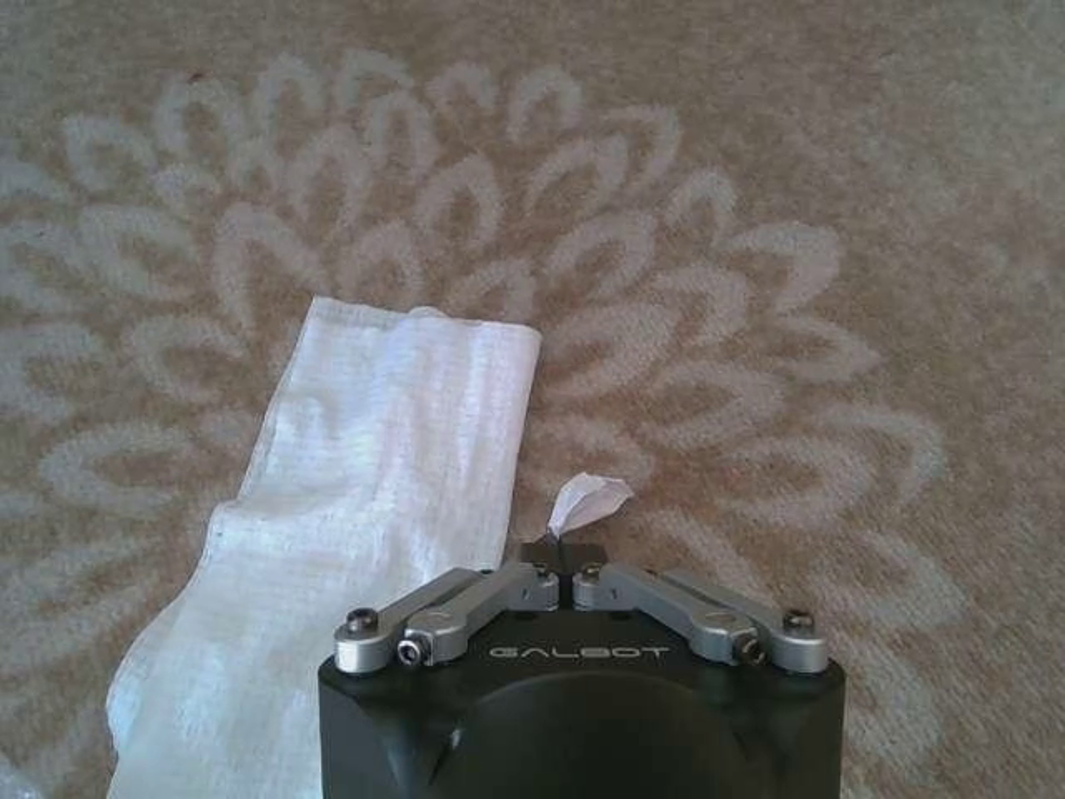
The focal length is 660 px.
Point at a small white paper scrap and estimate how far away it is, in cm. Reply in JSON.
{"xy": [589, 498], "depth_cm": 23.7}
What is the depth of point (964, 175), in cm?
32.2
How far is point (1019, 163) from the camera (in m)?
0.327
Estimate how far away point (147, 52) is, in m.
0.319
